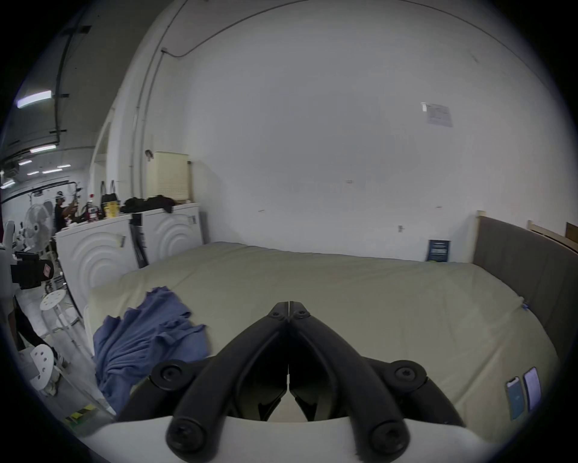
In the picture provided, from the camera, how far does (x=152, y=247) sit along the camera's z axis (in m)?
0.961

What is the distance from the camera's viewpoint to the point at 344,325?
444 mm

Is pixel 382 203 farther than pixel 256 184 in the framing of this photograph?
No

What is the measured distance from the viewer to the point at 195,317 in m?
0.476

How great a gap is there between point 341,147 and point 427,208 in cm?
68.4

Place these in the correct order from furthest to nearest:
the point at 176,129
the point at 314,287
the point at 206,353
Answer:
the point at 176,129
the point at 314,287
the point at 206,353

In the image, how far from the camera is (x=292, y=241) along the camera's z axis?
124.4 cm

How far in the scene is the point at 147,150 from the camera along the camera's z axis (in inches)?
42.59

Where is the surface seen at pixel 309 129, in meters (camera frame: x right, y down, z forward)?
(0.141, -0.693, 1.024)

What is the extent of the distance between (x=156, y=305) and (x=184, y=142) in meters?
1.742

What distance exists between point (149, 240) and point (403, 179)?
1.731 metres

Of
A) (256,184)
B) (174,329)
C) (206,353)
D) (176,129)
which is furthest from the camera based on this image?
(176,129)

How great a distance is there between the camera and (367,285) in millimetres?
661

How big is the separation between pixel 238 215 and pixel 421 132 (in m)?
1.490

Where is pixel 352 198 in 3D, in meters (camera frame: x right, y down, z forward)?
(0.399, -0.211, 1.027)

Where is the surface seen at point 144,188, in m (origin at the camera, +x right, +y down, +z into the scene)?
(-1.651, -0.488, 1.450)

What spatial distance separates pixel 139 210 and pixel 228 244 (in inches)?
30.12

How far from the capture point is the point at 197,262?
0.919m

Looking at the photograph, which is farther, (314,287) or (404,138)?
(404,138)

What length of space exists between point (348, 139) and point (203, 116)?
1420 millimetres

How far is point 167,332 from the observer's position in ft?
1.154

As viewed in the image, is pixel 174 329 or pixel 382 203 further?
pixel 382 203

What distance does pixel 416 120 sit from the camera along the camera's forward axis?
0.740m
